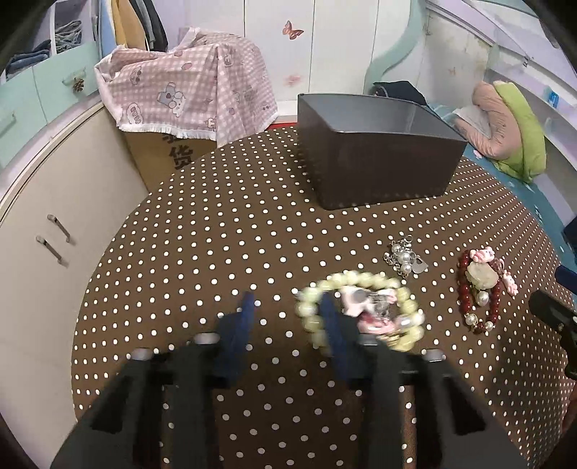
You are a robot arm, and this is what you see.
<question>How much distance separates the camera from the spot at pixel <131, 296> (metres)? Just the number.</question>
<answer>0.128</answer>
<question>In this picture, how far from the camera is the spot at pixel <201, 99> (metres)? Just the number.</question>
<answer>0.532</answer>
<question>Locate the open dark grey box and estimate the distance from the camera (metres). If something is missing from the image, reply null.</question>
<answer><379, 169>, 0.151 meters</answer>
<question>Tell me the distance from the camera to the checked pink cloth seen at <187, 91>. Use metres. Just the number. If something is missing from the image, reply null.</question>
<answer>0.506</answer>
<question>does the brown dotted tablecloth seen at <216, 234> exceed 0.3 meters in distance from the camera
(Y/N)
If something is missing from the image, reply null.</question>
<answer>N.</answer>
